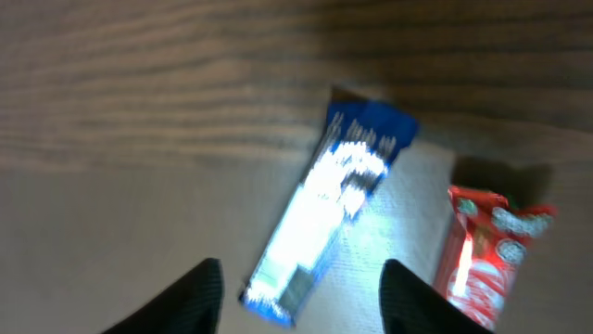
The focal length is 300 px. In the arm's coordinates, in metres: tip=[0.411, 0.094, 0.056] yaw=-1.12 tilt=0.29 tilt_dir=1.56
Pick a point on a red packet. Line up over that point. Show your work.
Red packet: pixel (495, 230)
Spot straight below the gripper: (325, 206)
Gap right in the picture ≈ 0.072 m
Gap up in the picture ≈ -0.002 m
Picture right, in the arm's axes = (cos(yaw), sin(yaw)) = (cos(-1.12), sin(-1.12)) = (0.436, -0.900)
Picture up, in the arm's axes = (-sin(yaw), cos(yaw)) = (0.900, 0.436)
Move = gap right · picture right + gap up · picture up = 0.072 · (0.436, -0.900) + (-0.002) · (0.900, 0.436) = (0.030, -0.066) m
New position = tip + move = (0.411, 0.094) + (0.030, -0.066) = (0.441, 0.028) m
Length of the move = √(0.030² + (-0.066)²) = 0.072 m
Lined up before the move (within 0.02 m)? 0.072 ≥ 0.02, so no
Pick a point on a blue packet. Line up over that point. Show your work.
Blue packet: pixel (372, 130)
Spot straight below the gripper: (325, 206)
Gap right in the picture ≈ 0.018 m
Gap up in the picture ≈ 0.037 m
Picture right, in the arm's axes = (cos(yaw), sin(yaw)) = (cos(-1.12), sin(-1.12)) = (0.436, -0.900)
Picture up, in the arm's axes = (-sin(yaw), cos(yaw)) = (0.900, 0.436)
Move = gap right · picture right + gap up · picture up = 0.018 · (0.436, -0.900) + 0.037 · (0.900, 0.436) = (0.041, 0.000) m
New position = tip + move = (0.411, 0.094) + (0.041, 0.000) = (0.452, 0.094) m
Length of the move = √(0.041² + 0.000²) = 0.041 m
Lined up before the move (within 0.02 m)? 0.041 ≥ 0.02, so no
